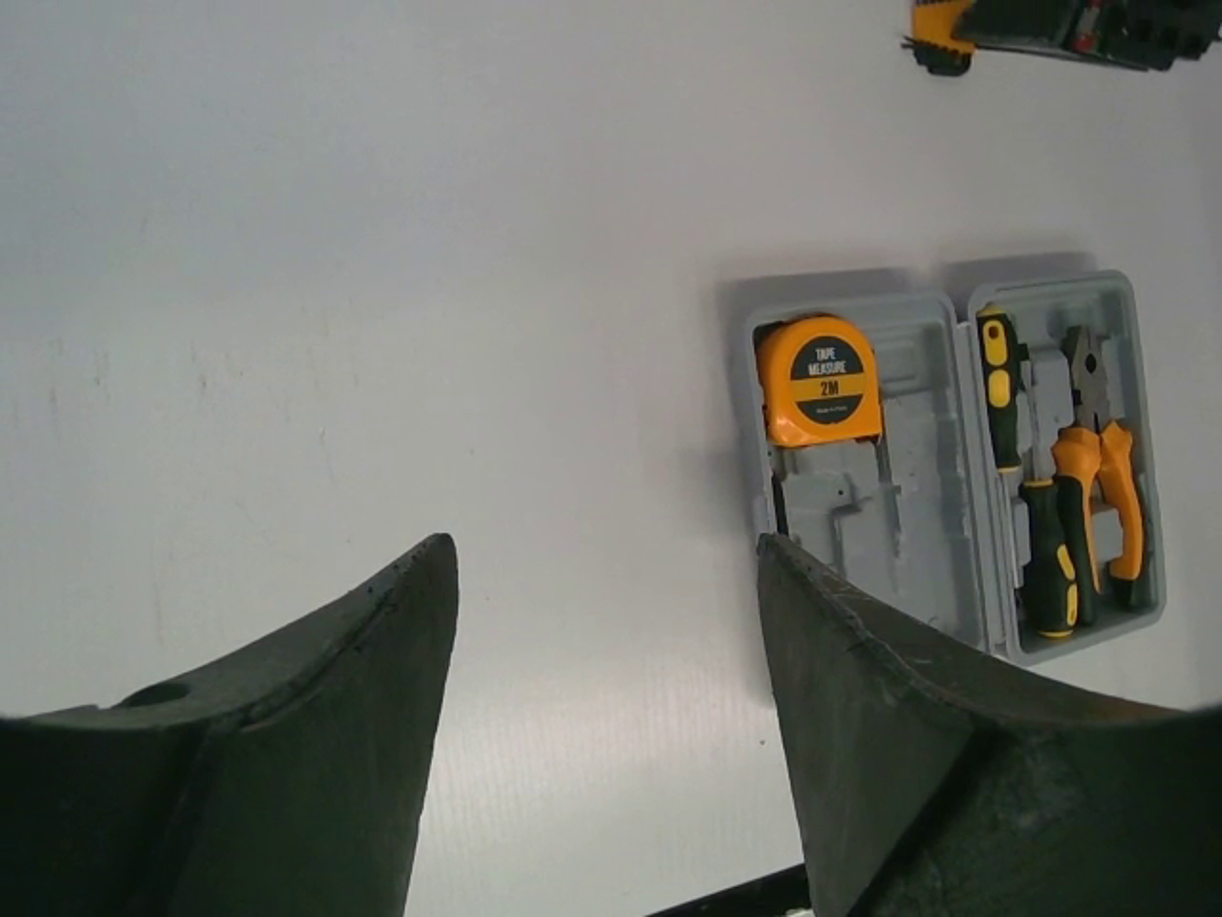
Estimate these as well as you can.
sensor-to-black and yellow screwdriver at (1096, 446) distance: 0.40 meters.
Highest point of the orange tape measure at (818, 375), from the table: 0.03 meters.
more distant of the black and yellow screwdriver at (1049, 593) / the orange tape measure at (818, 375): The black and yellow screwdriver.
